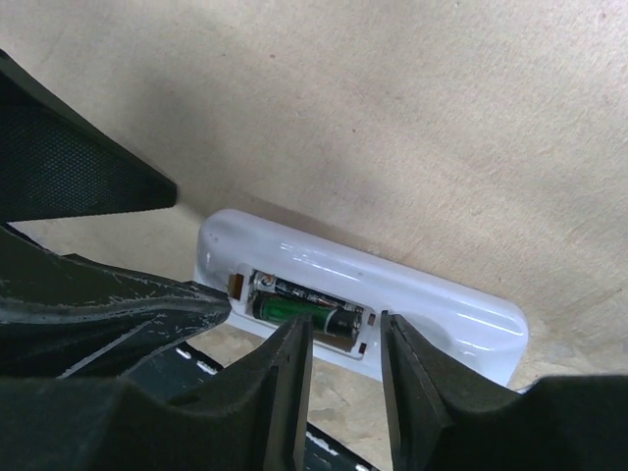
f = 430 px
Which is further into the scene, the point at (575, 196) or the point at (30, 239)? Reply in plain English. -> It would be the point at (30, 239).
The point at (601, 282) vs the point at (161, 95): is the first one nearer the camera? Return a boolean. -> true
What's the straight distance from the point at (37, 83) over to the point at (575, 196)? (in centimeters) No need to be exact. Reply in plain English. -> About 18 centimeters apart.
